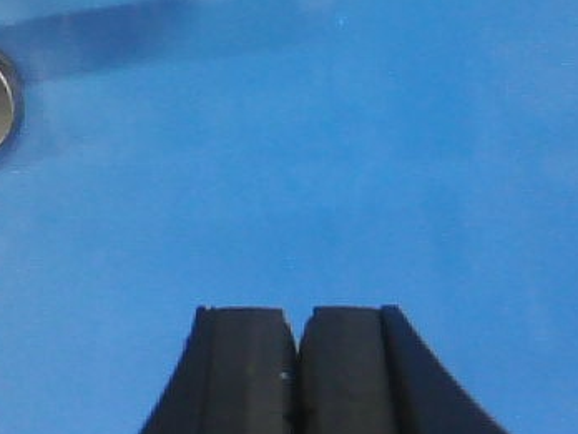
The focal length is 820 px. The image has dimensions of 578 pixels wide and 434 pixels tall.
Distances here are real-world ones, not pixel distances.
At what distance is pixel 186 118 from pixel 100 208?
0.213ft

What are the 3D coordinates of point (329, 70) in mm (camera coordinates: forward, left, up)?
(349, -17, 63)

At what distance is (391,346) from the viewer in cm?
10.6

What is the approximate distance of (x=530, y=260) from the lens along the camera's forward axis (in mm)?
375

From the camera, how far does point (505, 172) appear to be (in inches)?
14.09

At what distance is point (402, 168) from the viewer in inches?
14.35

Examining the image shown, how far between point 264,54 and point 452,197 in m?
0.105

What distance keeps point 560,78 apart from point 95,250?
0.755 feet

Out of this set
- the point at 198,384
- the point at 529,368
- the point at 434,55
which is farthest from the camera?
the point at 529,368

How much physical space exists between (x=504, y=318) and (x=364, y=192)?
3.56 inches

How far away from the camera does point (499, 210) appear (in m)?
0.366

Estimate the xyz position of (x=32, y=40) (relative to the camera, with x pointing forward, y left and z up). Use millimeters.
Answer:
(363, 115, 79)

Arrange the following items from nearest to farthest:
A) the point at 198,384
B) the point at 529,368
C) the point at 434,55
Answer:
1. the point at 198,384
2. the point at 434,55
3. the point at 529,368

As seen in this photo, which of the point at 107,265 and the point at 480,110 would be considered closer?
the point at 480,110

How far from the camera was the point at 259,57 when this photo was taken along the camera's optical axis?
351 millimetres

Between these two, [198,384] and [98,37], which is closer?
[198,384]

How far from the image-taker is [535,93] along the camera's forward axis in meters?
0.341

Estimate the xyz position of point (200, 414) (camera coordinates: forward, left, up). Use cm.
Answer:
(9.3, 1.0, -2.2)

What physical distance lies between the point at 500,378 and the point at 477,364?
0.013 metres

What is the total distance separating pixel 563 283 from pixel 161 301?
0.629ft

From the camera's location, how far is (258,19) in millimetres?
344

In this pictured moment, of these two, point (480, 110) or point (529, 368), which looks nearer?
point (480, 110)

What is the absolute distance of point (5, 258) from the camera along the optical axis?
413 mm
